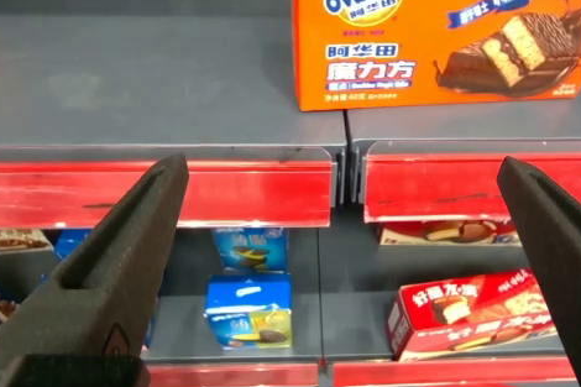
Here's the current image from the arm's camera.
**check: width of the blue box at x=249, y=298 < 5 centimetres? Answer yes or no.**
No.

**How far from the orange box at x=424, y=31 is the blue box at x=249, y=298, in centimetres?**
35.0 centimetres.

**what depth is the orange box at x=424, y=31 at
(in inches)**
8.2 inches.

